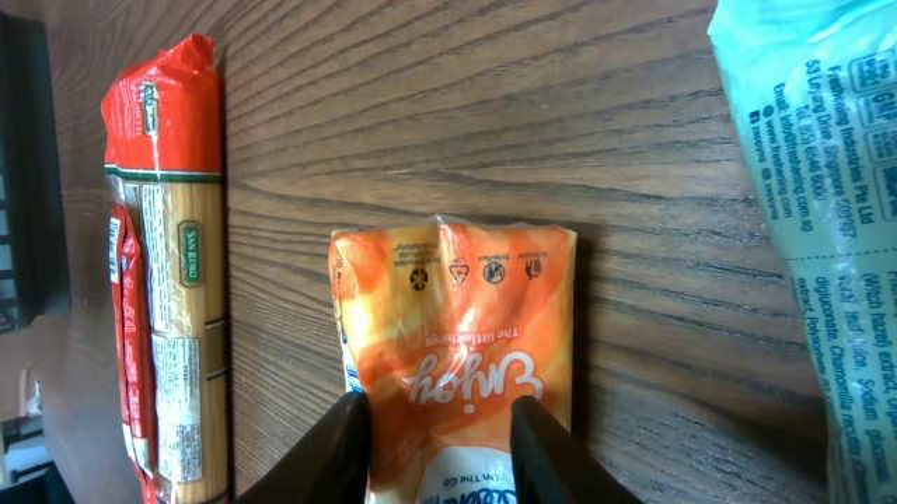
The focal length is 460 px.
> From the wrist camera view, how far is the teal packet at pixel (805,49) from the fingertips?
about 0.087 m
